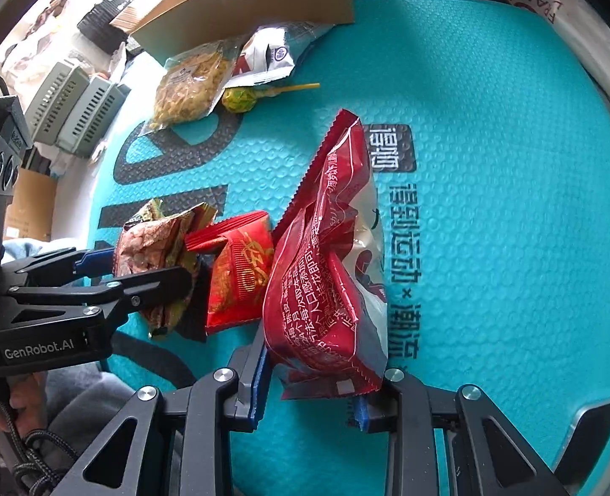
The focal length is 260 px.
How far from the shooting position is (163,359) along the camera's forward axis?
15.9 cm

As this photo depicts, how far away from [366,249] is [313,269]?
19mm

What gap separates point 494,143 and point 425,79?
0.07 meters

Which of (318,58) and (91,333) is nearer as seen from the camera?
(91,333)

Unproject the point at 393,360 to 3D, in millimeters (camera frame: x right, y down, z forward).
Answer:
(45, 57, 118)

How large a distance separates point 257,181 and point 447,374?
0.16 meters

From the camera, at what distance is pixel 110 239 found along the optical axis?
0.669 feet

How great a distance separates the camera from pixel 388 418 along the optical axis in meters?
0.06

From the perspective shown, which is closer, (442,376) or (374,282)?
(374,282)

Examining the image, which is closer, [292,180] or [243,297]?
[243,297]

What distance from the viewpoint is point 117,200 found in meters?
0.21

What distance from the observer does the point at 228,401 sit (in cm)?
6.9

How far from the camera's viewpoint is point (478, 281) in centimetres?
11.6

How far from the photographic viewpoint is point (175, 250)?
12.2 cm

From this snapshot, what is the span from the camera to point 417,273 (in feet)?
0.41

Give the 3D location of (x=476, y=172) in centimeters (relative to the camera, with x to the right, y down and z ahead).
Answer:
(10.3, -4.7, 12.8)

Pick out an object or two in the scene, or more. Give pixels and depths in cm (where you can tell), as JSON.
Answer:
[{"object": "textured teal foam mat", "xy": [505, 231], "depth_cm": 11.6}, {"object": "dark braided cord", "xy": [31, 459]}]

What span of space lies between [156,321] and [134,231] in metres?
0.05
